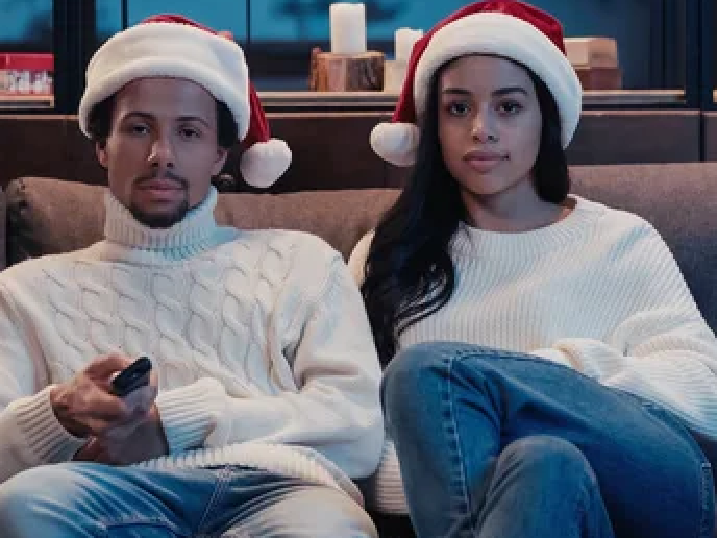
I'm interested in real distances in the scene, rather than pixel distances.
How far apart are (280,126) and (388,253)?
45 cm

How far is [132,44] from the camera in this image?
2.49 m

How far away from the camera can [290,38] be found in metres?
4.85

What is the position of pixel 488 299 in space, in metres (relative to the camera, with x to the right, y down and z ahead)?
(0.18, 0.04, 2.49)

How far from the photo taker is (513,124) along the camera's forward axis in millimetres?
2523

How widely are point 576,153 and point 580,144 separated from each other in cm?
2

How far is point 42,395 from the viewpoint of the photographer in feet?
7.10

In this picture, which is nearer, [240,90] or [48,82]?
[240,90]

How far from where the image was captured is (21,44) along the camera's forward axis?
4.71 meters

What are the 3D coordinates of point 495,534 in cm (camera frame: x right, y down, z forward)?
(14, 27, 186)

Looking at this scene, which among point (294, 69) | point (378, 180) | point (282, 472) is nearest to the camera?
point (282, 472)

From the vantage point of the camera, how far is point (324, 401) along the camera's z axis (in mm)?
2289

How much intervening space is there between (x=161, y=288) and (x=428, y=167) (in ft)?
1.39

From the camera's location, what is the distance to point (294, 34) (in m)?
4.87

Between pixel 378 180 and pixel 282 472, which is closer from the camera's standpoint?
pixel 282 472

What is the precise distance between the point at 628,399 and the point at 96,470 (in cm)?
63

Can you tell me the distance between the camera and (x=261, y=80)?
4679 mm

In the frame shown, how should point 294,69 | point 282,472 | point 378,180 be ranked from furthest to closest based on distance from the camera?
point 294,69
point 378,180
point 282,472

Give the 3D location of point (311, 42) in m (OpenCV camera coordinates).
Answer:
(-0.12, -0.60, 4.77)

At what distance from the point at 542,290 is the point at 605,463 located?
475 millimetres

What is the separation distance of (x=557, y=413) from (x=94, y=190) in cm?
94

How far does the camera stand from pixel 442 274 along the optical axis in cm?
252
